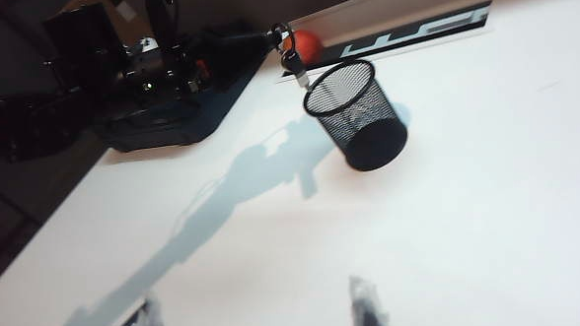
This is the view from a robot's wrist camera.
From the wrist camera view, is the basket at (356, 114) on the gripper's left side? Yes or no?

No.

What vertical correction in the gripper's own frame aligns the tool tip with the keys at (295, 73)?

Down: 118 mm.

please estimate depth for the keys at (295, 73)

485 mm.

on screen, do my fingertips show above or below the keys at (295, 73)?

Below.

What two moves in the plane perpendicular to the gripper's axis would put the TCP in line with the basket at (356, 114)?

Right: 64 mm and down: 153 mm.

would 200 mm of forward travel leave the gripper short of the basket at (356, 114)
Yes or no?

Yes.

